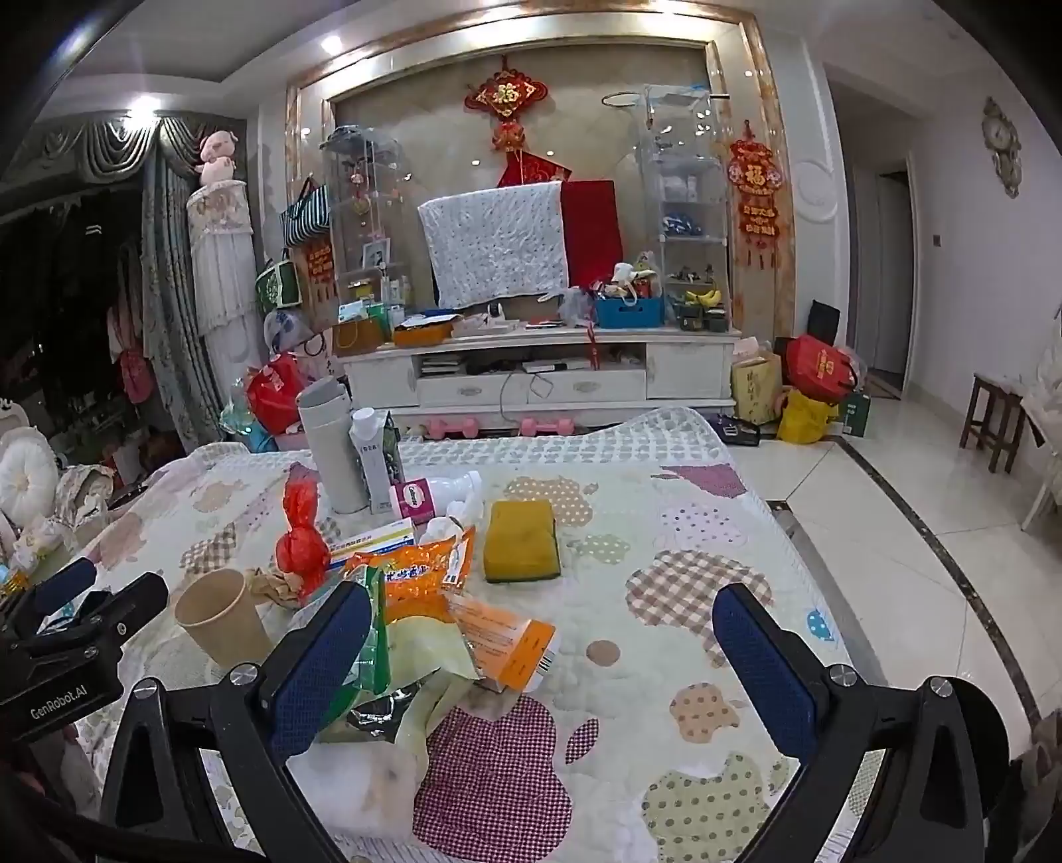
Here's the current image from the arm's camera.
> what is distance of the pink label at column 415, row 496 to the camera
44.0 centimeters
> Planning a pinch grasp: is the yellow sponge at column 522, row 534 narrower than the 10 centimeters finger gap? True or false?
True
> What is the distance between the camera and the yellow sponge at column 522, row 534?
36.8 centimeters
